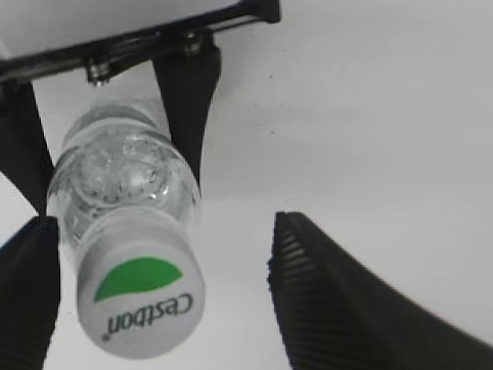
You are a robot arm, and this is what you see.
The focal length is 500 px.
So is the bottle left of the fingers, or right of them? left
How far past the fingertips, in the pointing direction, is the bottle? approximately 3.7 cm
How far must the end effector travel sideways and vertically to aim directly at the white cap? left by 0.7 cm and down by 0.4 cm
